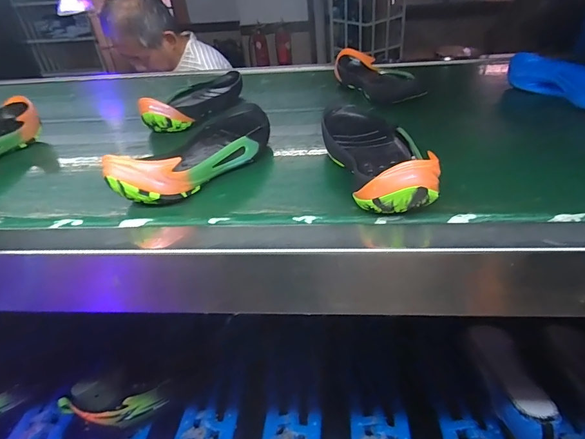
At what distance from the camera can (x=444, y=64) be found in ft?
2.86

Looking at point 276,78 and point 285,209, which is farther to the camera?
point 276,78

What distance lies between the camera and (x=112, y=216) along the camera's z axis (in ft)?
1.27

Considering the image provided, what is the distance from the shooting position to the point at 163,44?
120.6 centimetres

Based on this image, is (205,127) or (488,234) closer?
(488,234)

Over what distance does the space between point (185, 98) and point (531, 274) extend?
0.64m

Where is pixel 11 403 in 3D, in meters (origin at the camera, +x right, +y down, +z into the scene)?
(-0.472, 0.308, 0.662)

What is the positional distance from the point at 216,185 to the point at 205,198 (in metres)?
0.03

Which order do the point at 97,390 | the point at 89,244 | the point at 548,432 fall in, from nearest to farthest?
the point at 89,244
the point at 548,432
the point at 97,390

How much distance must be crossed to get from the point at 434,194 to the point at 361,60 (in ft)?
1.75

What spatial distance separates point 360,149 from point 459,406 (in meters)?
0.47

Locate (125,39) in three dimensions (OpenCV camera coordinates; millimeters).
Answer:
(-502, -548, 1126)

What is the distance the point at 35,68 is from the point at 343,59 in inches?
90.15

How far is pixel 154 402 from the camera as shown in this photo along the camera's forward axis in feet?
2.09

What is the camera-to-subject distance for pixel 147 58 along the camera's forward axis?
1179 mm

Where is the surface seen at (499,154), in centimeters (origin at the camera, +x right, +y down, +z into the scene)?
(51.5, -16.3, 89.2)

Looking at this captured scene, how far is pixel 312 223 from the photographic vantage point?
347 millimetres

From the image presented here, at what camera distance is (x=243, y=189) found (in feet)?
1.35

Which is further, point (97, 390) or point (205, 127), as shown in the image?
point (97, 390)

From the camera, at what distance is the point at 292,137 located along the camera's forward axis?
1.752 feet

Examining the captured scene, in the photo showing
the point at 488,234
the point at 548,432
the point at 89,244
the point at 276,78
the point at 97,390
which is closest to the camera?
the point at 488,234

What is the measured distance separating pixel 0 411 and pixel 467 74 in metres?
1.10

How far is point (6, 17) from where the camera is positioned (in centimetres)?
208.5
